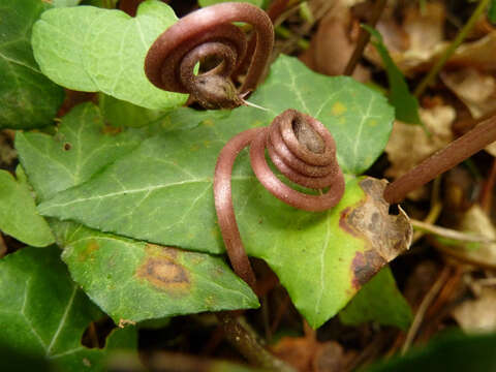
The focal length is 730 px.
The estimated length of the brown leaf spot at 375,230 is 0.6 inches.
To fit around the brown leaf spot at 375,230, the fingers should spread 0.4 inches.
In reality, the spiral coil loop at 292,161 is 0.9 inches wide.
The distance between the camera and the spiral coil loop at 292,161 comes out to 4.1 inches.
